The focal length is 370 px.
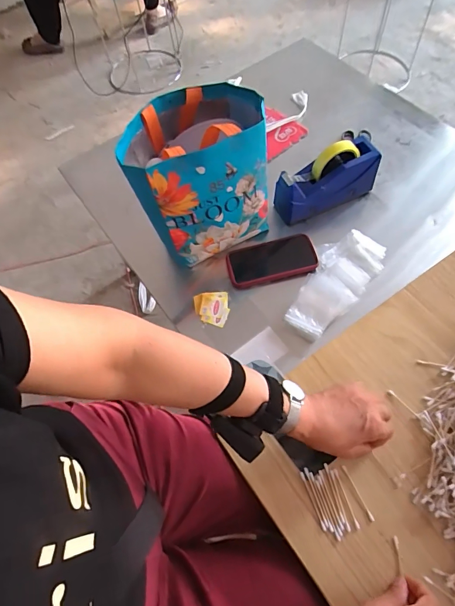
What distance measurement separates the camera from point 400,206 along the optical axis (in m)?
0.807

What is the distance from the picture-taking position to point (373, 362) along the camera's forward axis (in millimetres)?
571

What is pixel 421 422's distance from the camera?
20.43 inches

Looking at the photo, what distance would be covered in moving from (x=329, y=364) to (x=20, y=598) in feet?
1.499

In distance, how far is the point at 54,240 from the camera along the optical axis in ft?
4.656

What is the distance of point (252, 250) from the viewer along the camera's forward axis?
785mm

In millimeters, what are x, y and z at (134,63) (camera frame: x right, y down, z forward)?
(-473, -1218, 1917)

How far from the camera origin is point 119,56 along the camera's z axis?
1.938m

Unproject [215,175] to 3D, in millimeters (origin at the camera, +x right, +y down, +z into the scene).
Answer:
(-18, -200, 588)

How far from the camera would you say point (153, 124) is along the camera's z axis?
0.652 m

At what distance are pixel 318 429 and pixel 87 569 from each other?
0.885 ft

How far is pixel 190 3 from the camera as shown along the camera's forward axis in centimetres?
222.6

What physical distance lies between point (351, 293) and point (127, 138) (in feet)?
1.509

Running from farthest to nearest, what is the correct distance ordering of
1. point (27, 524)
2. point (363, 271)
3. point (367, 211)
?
point (367, 211) → point (363, 271) → point (27, 524)

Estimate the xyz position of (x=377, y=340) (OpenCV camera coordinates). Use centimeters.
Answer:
(23.8, 5.9, 58.9)

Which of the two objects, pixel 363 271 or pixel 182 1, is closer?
pixel 363 271

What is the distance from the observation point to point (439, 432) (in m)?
0.506

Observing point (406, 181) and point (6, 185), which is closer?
point (406, 181)

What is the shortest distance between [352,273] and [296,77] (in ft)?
2.045

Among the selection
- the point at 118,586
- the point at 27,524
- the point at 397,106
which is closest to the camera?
the point at 27,524

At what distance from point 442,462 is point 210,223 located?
508 millimetres

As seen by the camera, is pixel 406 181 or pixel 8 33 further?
pixel 8 33

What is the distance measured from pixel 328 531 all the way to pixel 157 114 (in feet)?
2.254
